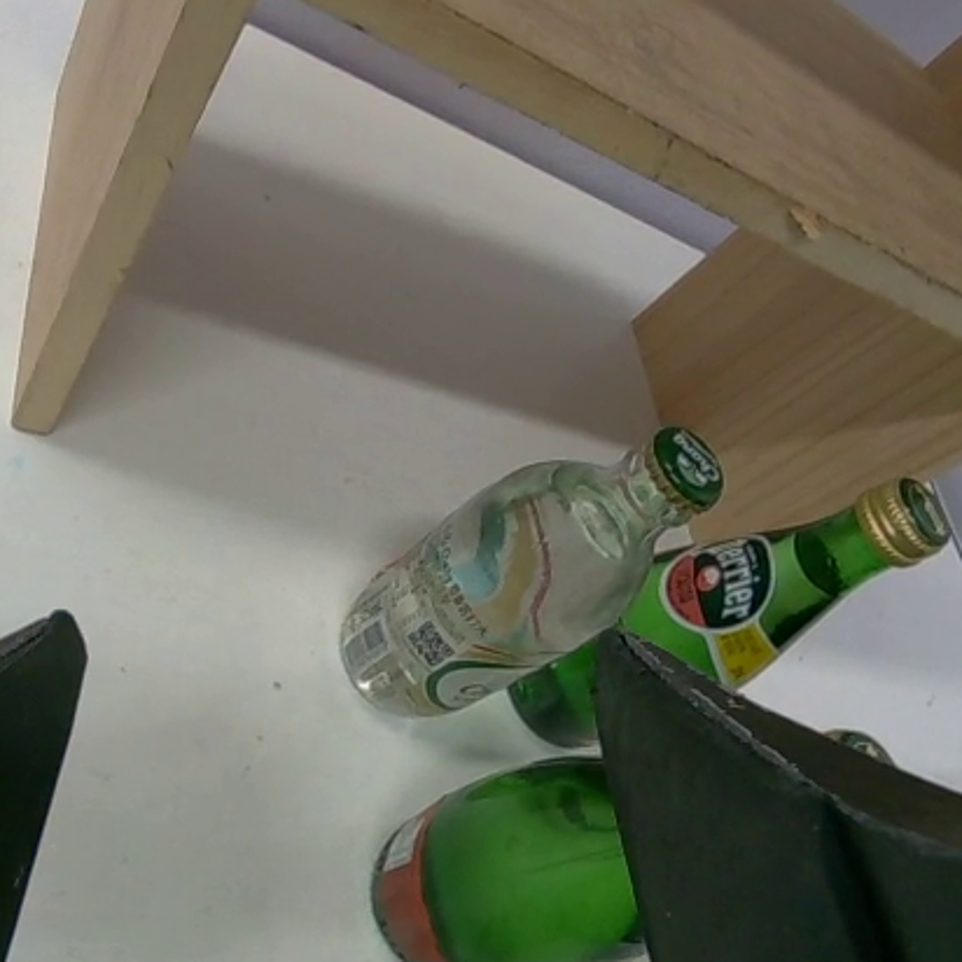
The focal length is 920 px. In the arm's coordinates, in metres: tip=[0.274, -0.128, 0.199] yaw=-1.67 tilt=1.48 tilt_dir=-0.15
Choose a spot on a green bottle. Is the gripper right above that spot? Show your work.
Green bottle: at (500, 886)
Going straight down, the gripper lands at: (36, 872)
Gap right in the picture ≈ 0.119 m
Gap up in the picture ≈ -0.003 m
Picture right, in the arm's axes = (cos(yaw), sin(yaw)) = (cos(-1.67), sin(-1.67)) = (-0.099, -0.995)
Picture up, in the arm's axes = (-sin(yaw), cos(yaw)) = (0.995, -0.099)
Move = gap right * picture right + gap up * picture up = 0.119 * (-0.099, -0.995) + (-0.003) * (0.995, -0.099) = (-0.015, -0.118) m
New position = tip + move = (0.274, -0.128) + (-0.015, -0.118) = (0.259, -0.246) m
Length of the move = sqrt((-0.015)^2 + (-0.118)^2) = 0.119 m
Lined up (within 0.02 m)? 0.119 >= 0.02, so no
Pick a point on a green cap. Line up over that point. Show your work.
Green cap: at (682, 461)
Going straight down, the gripper lands at: (36, 872)
Gap right in the picture ≈ 0.120 m
Gap up in the picture ≈ 0.098 m
Picture right, in the arm's axes = (cos(yaw), sin(yaw)) = (cos(-1.67), sin(-1.67)) = (-0.099, -0.995)
Picture up, in the arm's axes = (-sin(yaw), cos(yaw)) = (0.995, -0.099)
Move = gap right * picture right + gap up * picture up = 0.120 * (-0.099, -0.995) + 0.098 * (0.995, -0.099) = (0.086, -0.129) m
New position = tip + move = (0.274, -0.128) + (0.086, -0.129) = (0.360, -0.257) m
Length of the move = sqrt(0.086^2 + (-0.129)^2) = 0.155 m
Lined up before moving (within 0.02 m)? 0.155 >= 0.02, so no
